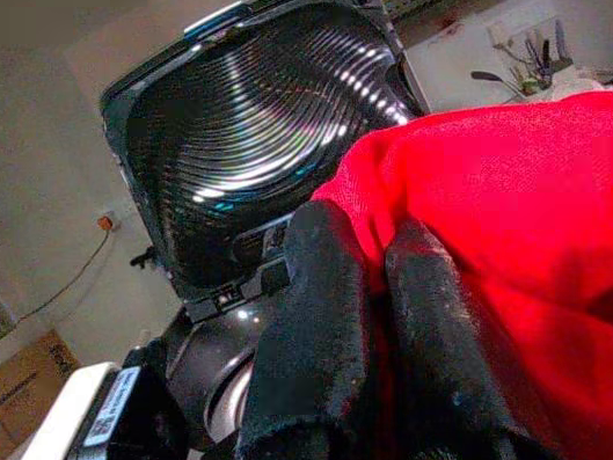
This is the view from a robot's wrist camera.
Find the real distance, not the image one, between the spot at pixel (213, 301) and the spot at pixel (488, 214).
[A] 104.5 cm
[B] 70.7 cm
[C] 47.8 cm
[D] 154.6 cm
[B] 70.7 cm
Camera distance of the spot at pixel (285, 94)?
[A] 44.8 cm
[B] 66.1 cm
[B] 66.1 cm
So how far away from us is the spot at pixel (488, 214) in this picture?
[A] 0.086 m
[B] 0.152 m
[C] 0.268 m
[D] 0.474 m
[A] 0.086 m
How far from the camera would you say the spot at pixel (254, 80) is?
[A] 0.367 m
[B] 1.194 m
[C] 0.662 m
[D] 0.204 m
[C] 0.662 m
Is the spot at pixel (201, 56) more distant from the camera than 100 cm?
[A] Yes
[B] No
[B] No
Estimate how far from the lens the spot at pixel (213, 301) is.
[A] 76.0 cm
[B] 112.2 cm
[A] 76.0 cm
